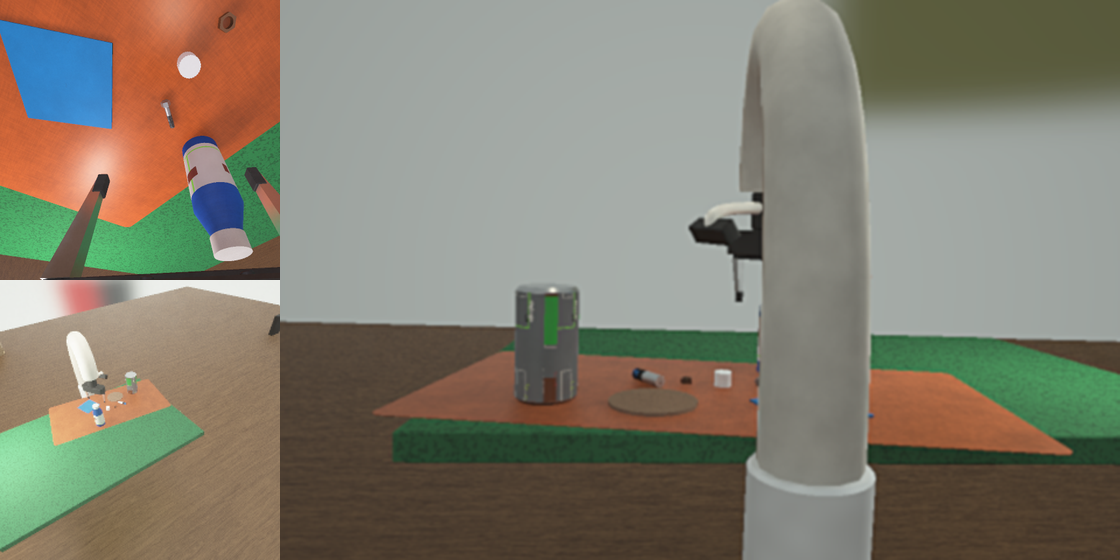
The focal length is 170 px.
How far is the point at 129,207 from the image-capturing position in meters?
0.321

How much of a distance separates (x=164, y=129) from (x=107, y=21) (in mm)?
123

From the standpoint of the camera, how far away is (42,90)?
0.620 ft

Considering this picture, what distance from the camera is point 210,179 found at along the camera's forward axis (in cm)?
15.2

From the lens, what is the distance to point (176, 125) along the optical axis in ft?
0.663

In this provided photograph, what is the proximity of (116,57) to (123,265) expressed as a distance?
57.4cm

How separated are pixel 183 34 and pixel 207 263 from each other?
0.611 meters

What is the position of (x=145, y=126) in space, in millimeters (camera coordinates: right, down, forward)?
(9, -18, 207)

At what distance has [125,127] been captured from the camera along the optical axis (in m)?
0.210

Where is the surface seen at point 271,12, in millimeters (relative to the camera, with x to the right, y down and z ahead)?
(114, -110, 125)

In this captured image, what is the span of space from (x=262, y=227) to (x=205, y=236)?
13.0cm

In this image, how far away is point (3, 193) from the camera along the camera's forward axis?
314mm

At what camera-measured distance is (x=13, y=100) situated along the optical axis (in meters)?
0.203

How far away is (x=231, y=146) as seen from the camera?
0.702ft

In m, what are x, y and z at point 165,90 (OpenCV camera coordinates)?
(0.030, -0.054, 0.177)

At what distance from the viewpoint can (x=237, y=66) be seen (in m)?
0.153
